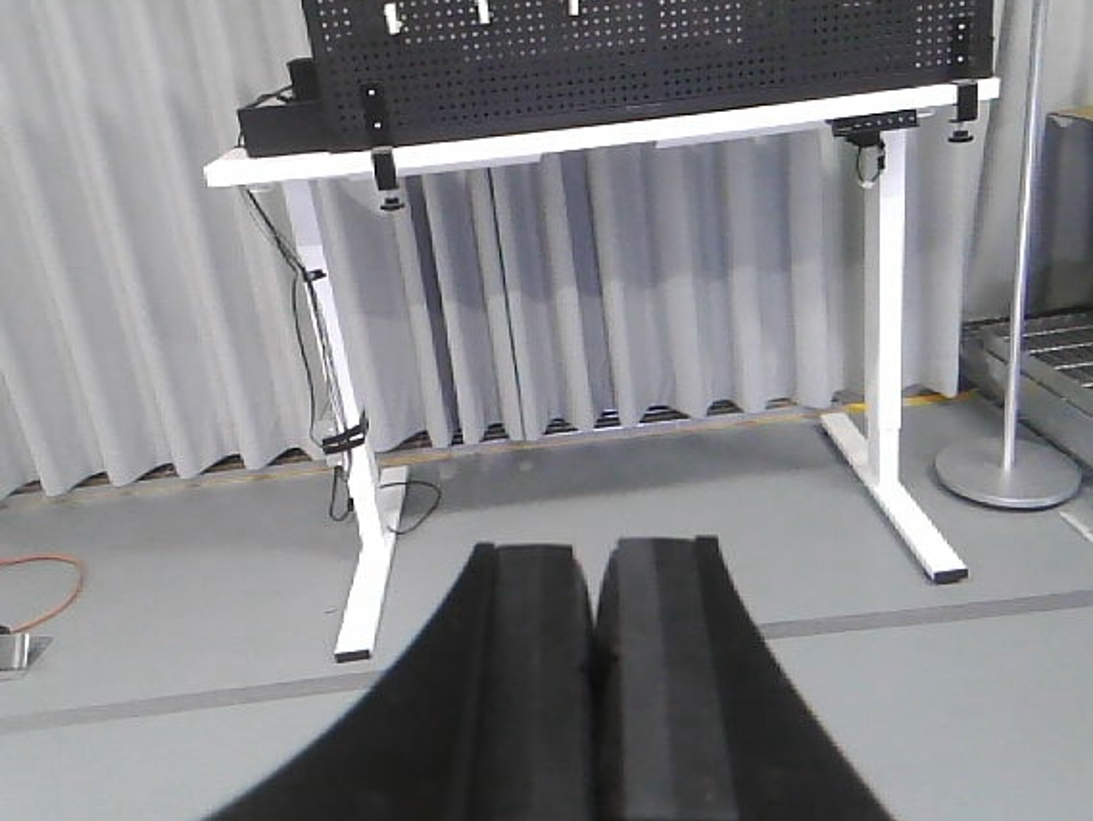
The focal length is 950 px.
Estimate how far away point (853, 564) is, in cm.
173.5
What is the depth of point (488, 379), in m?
2.26
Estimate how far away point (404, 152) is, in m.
1.38
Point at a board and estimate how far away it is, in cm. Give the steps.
Location: (654, 24)
Edge pixels: (312, 51), (992, 51)
Apparent size = 992 - 312 = 680 px
Real size ≈ 98.0 cm
Depth = focal length * real size / apparent size = 950 * 98.0 / 680 = 136.9 cm
